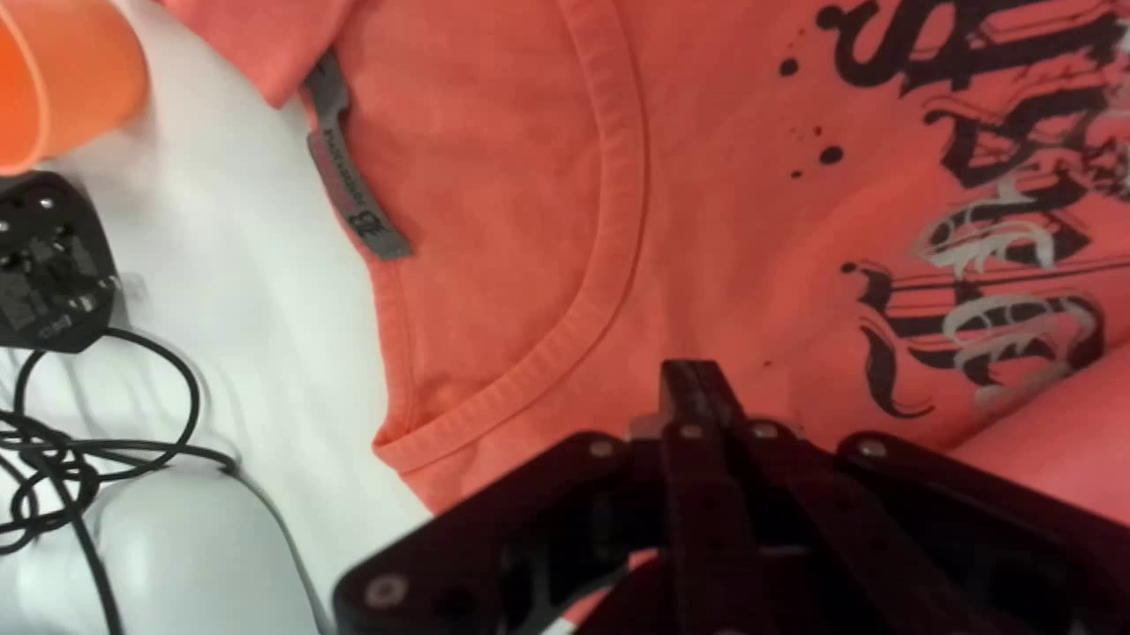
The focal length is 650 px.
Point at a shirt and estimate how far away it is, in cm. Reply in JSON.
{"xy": [706, 219], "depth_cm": 18.0}
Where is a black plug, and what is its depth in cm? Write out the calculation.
Pixel: (54, 261)
Edge pixels: (58, 175), (58, 351)
Span in pixels = 351 - 175 = 176 px
Real span ≈ 6.4 cm
Depth = focal length * real span / span in pixels = 650 * 6.4 / 176 = 23.6 cm
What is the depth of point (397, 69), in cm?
18.3
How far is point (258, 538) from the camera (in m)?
0.291
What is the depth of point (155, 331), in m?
0.269
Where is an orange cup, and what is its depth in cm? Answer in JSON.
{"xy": [85, 74], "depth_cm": 18.6}
